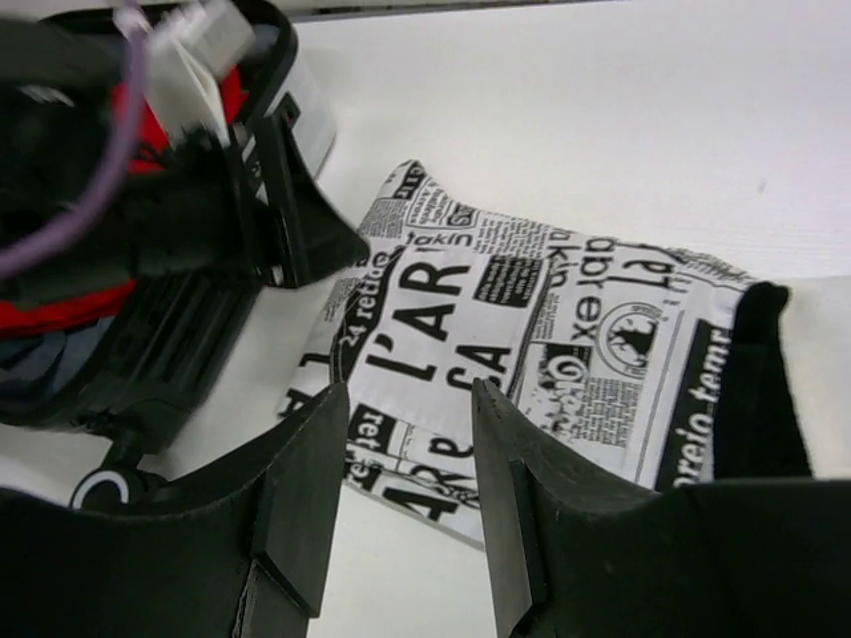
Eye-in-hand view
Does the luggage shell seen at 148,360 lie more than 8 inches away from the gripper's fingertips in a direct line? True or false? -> True.
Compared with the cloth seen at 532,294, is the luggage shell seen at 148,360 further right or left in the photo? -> Left.
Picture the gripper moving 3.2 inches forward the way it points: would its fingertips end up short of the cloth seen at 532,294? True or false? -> True.
